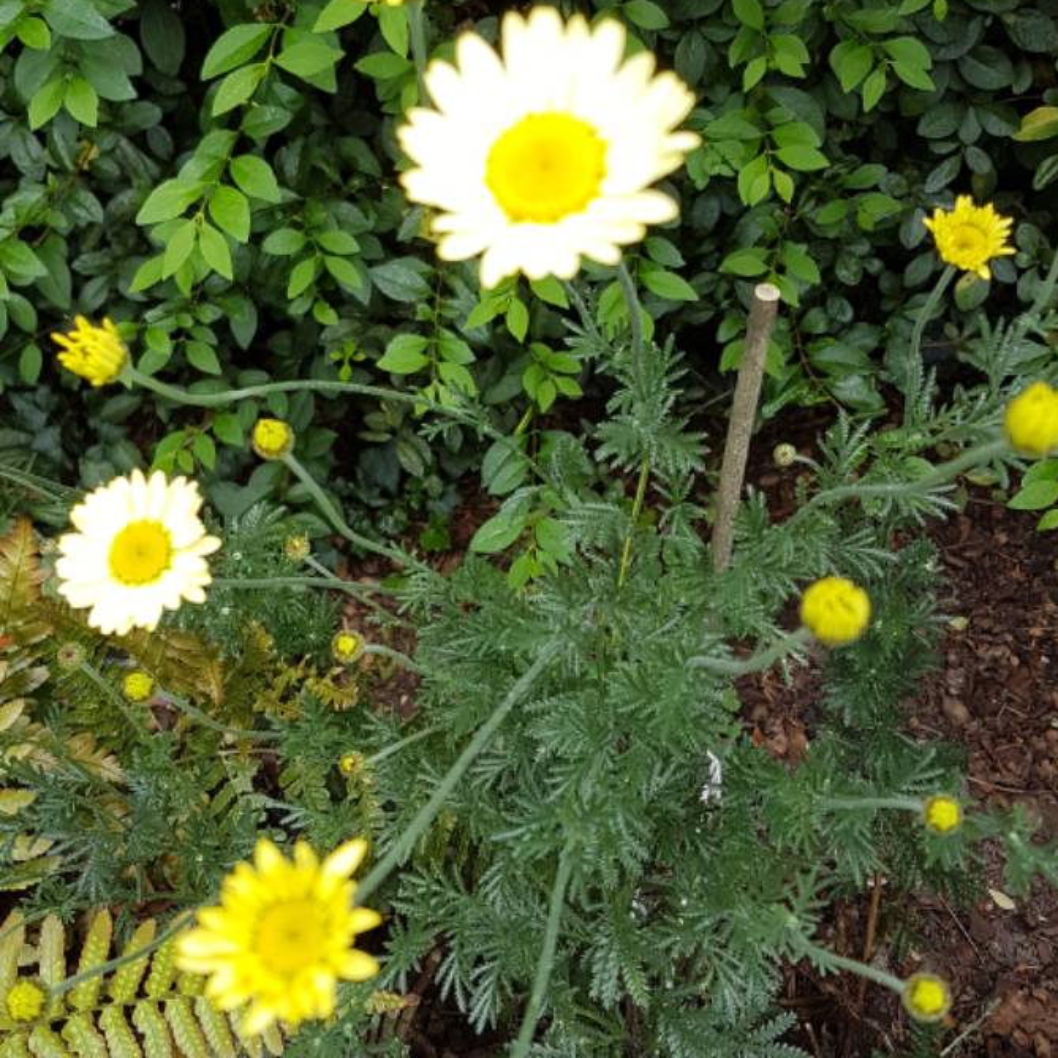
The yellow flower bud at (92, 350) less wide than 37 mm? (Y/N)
Y
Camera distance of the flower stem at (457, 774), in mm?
The depth is 586 mm.
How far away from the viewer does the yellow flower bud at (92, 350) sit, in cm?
That's 63.1 cm.
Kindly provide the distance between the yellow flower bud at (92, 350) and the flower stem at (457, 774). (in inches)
I'd say 7.2 in.
